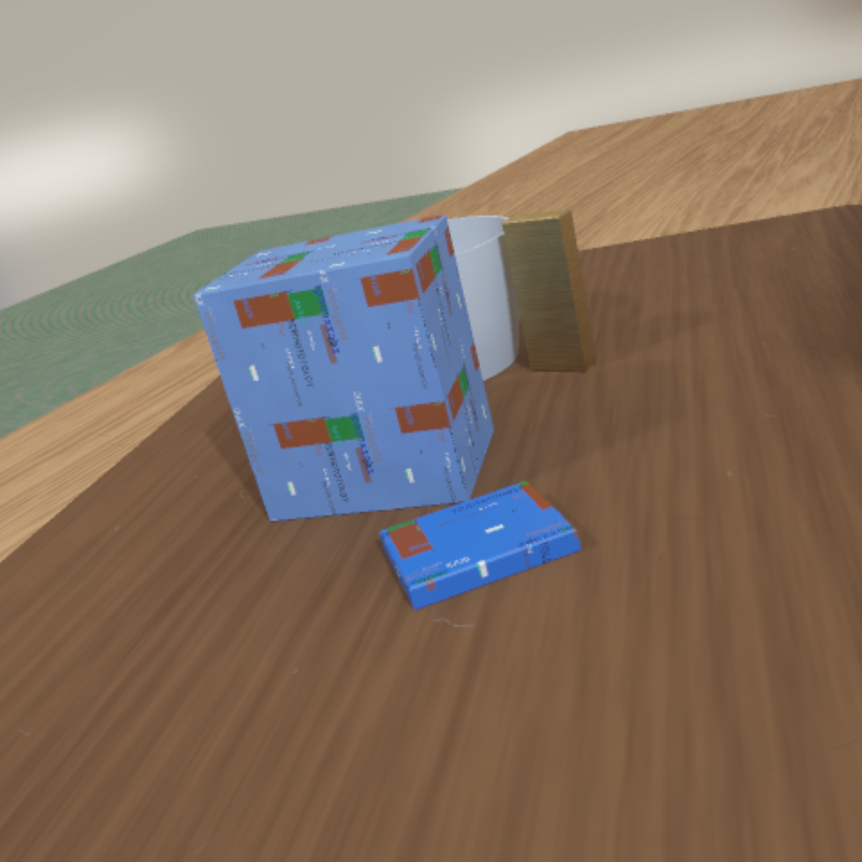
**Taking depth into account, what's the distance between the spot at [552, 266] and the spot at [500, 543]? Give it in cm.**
17.9

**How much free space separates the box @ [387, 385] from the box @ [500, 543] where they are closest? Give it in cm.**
1.4

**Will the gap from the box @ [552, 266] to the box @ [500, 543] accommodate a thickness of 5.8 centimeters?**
Yes

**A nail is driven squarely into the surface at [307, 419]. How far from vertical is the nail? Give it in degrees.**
90

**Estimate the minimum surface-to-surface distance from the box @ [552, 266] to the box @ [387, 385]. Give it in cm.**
6.8

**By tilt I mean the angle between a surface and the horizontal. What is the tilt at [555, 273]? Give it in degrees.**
90

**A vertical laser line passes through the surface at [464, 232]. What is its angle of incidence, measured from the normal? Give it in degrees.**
87

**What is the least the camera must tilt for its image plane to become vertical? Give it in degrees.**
22

